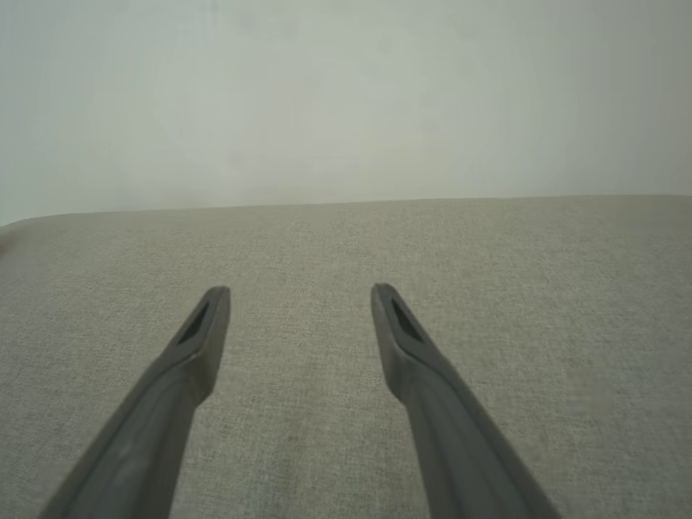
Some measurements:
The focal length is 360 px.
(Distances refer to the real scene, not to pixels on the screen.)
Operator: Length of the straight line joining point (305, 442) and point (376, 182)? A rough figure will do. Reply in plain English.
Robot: The distance from point (305, 442) to point (376, 182) is 47 centimeters.
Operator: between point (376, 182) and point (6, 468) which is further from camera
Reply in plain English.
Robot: For point (376, 182) versus point (6, 468), the deeper object is point (376, 182).
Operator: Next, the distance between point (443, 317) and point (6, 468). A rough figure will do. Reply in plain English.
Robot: Measured point to point, point (443, 317) and point (6, 468) are 27 centimeters apart.
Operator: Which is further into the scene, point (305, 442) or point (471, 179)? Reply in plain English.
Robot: Measured from the camera, the farther of point (305, 442) and point (471, 179) is point (471, 179).
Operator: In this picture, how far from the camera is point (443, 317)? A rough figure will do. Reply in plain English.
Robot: From the lens, point (443, 317) is about 24 centimeters away.
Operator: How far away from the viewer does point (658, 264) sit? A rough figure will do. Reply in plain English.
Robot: Point (658, 264) is at a depth of 28 centimeters.
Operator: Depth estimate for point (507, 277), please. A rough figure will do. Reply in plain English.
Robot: Judging by eye, point (507, 277) is 27 centimeters from the camera.
